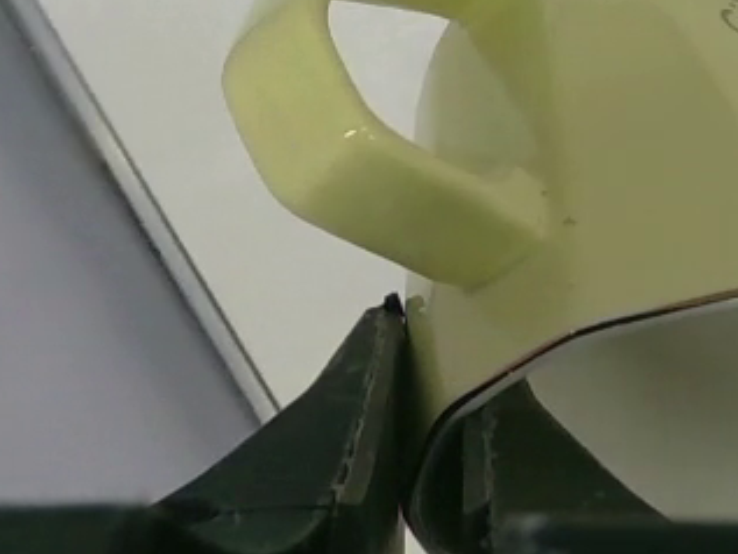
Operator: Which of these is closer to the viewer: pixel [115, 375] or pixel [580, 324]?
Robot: pixel [580, 324]
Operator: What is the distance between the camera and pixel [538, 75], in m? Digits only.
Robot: 0.124
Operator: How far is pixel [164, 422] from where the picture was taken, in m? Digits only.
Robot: 0.461
